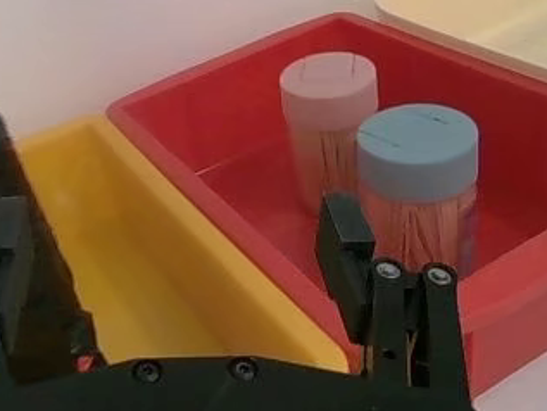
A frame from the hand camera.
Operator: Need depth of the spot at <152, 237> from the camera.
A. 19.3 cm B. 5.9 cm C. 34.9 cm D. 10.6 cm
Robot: C.
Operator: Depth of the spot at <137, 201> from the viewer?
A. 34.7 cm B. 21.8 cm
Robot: A.
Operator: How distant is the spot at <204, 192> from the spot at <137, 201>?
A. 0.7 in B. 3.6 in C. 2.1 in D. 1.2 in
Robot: C.
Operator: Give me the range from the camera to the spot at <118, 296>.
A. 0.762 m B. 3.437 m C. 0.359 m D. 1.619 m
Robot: C.
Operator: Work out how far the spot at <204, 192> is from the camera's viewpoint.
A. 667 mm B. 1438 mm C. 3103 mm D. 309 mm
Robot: D.
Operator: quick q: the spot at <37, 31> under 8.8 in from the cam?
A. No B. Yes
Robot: A.
